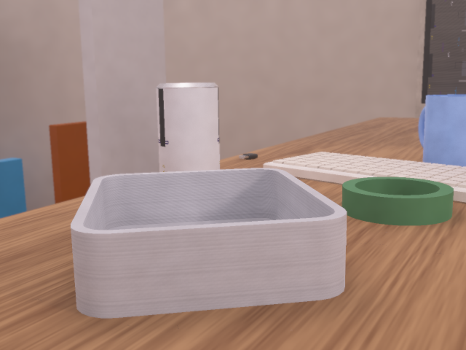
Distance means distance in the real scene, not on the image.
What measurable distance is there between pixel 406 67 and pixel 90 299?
4645mm

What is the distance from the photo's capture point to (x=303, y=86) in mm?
4292

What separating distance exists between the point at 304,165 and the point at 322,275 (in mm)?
376

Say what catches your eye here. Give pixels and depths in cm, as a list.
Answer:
- can (188, 126): 53.0 cm

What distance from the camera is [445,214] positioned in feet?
1.49

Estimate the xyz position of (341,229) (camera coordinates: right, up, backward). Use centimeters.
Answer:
(6.3, -3.1, -29.9)

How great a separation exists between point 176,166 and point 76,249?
0.27 meters

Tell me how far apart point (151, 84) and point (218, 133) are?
5.250ft

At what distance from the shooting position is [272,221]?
11.40 inches

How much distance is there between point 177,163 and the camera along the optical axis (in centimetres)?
53.9

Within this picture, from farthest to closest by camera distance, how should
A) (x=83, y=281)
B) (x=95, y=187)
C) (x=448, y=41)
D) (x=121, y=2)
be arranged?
(x=121, y=2)
(x=448, y=41)
(x=95, y=187)
(x=83, y=281)

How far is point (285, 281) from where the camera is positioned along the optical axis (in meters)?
0.29

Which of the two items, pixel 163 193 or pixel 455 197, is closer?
pixel 163 193

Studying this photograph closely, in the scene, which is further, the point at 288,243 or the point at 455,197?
the point at 455,197

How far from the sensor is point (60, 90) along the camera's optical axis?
3.77 meters

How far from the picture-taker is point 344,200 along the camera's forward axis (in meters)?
0.49

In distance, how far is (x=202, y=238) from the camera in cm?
28.0

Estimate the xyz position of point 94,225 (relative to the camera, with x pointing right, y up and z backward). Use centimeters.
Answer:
(-9.3, -3.4, -34.9)
